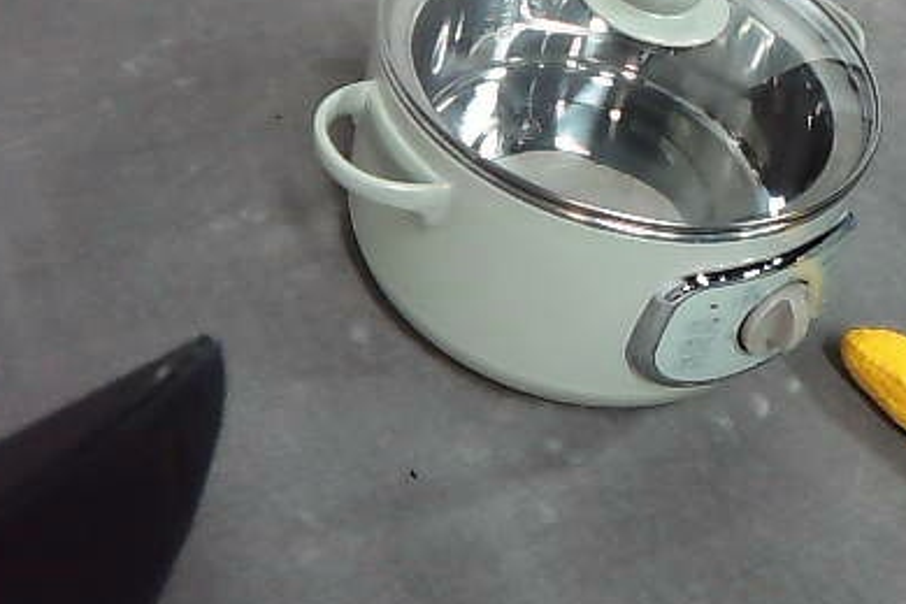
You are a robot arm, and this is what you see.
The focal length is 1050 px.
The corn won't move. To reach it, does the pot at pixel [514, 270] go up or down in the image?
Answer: down
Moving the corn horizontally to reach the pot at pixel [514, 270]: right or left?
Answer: left
